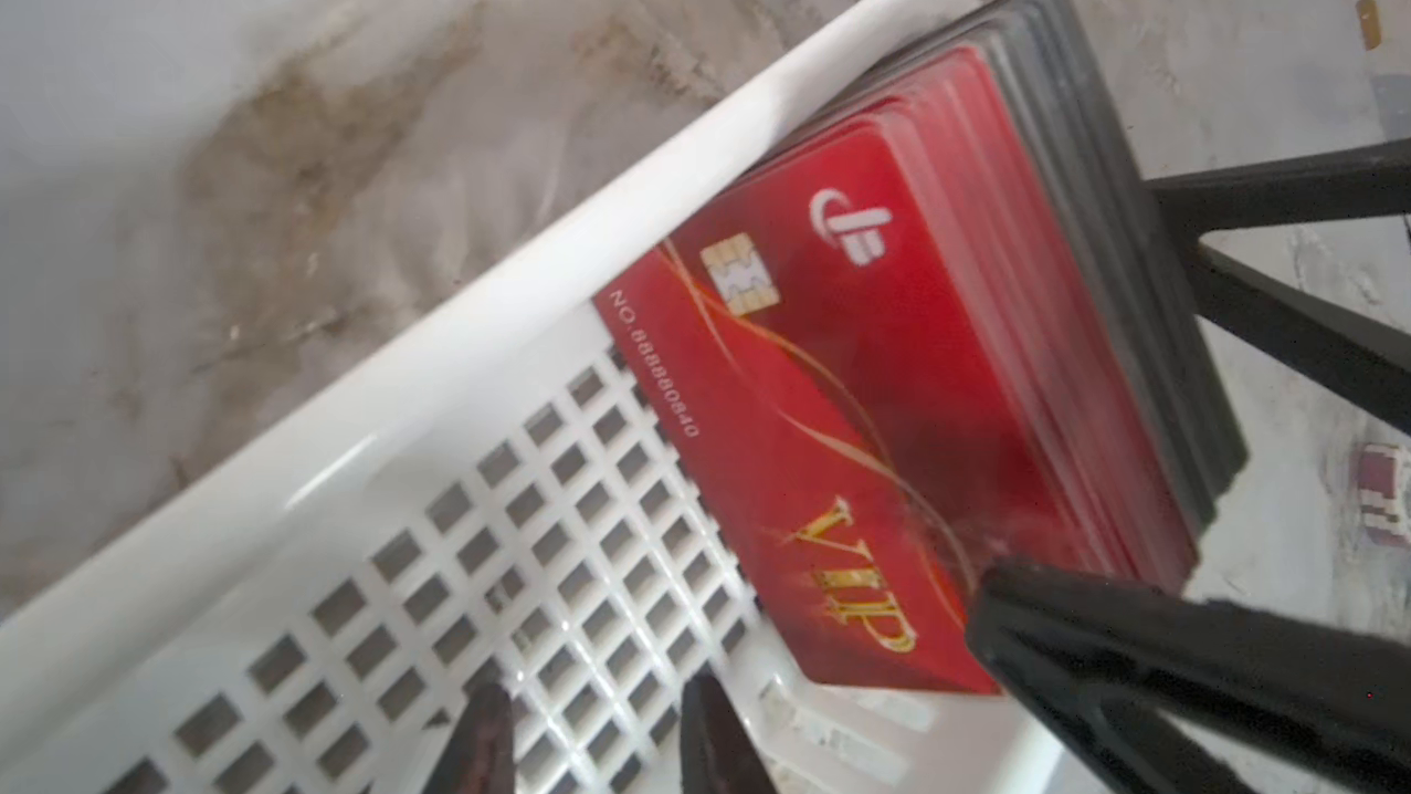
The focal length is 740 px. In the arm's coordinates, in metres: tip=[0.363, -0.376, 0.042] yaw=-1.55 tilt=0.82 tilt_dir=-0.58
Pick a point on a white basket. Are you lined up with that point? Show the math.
White basket: at (157, 760)
Spot straight below the gripper: (524, 673)
Error right in the image ≈ -0.049 m
Error up in the image ≈ -0.001 m
Image right, in the arm's axes = (cos(yaw), sin(yaw)) = (cos(-1.55), sin(-1.55)) = (0.021, -1.000)
Image up, in the arm's axes = (-sin(yaw), cos(yaw)) = (1.000, 0.021)
Move = error right * image right + error up * image up = -0.049 * (0.021, -1.000) + (-0.001) * (1.000, 0.021) = (-0.002, 0.049) m
New position = tip + move = (0.363, -0.376) + (-0.002, 0.049) = (0.361, -0.327) m
Distance to move = sqrt((-0.002)^2 + 0.049^2) = 0.049 m
Lined up (within 0.02 m)? 0.049 >= 0.02, so no
